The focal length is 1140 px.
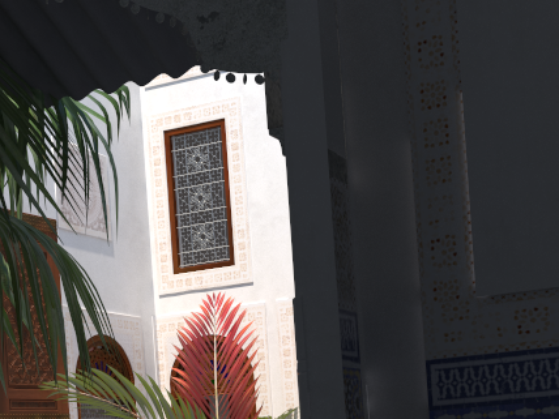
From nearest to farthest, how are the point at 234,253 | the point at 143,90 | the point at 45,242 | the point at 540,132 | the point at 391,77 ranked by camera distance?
the point at 540,132 < the point at 391,77 < the point at 45,242 < the point at 234,253 < the point at 143,90

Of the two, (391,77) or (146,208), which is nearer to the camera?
(391,77)

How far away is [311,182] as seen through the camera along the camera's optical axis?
1.99m

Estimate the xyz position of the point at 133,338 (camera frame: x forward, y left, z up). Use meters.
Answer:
(7.59, 0.96, -0.84)

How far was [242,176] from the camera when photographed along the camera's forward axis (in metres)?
7.75

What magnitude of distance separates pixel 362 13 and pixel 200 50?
14.8 inches

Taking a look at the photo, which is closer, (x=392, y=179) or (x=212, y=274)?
(x=392, y=179)

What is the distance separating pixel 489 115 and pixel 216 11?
1.71 ft

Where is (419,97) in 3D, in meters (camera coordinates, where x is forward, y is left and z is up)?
(2.24, -0.27, 0.21)

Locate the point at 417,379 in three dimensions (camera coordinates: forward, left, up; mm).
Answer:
(2156, -261, -317)

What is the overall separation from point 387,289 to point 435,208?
0.58 ft

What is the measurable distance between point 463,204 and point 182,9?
61 cm

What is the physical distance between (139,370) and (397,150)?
18.3ft

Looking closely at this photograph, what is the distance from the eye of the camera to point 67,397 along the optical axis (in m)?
6.29

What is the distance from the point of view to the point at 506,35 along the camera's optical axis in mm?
2176

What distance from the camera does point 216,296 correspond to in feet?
25.3

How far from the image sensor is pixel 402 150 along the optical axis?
2.25m

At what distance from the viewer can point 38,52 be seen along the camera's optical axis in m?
3.39

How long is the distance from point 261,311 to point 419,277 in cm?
539

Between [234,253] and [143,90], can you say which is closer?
[234,253]

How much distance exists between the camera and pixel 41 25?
3347mm

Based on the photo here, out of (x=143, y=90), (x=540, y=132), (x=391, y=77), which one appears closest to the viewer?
(x=540, y=132)

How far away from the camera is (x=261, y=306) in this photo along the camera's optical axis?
297 inches
